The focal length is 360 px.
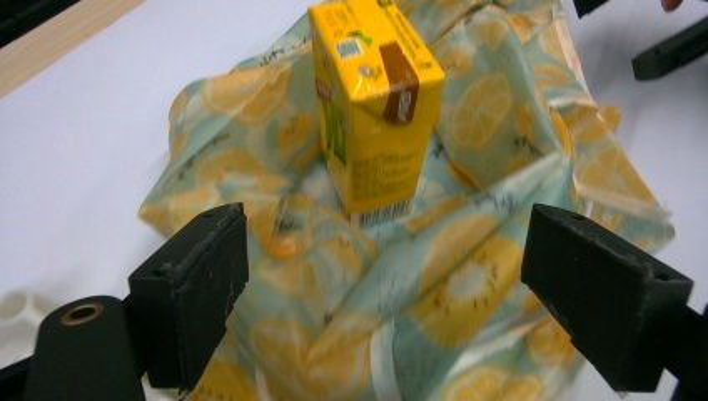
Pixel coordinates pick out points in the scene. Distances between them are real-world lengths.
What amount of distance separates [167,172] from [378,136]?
96 mm

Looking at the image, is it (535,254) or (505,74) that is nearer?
(535,254)

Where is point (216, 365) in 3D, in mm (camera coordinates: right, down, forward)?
(-60, 72, 157)

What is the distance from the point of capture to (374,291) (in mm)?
127

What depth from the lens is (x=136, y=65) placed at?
304 mm

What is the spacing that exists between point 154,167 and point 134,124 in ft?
0.164

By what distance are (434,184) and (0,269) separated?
0.266m

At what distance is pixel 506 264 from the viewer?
0.132 metres

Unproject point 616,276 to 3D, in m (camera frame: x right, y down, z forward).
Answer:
(0.049, 0.014, 0.068)

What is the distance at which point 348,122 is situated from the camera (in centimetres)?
14.4

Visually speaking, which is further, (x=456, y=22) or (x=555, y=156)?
(x=456, y=22)

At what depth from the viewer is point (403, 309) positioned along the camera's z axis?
128mm

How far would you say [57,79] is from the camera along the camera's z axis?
29.6cm

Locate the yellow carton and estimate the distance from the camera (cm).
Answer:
(373, 101), 13.6 cm

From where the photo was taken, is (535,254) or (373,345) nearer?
(535,254)

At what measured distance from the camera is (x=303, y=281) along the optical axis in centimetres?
12.6

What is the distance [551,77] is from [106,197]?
0.291 m

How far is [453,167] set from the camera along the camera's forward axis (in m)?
0.242
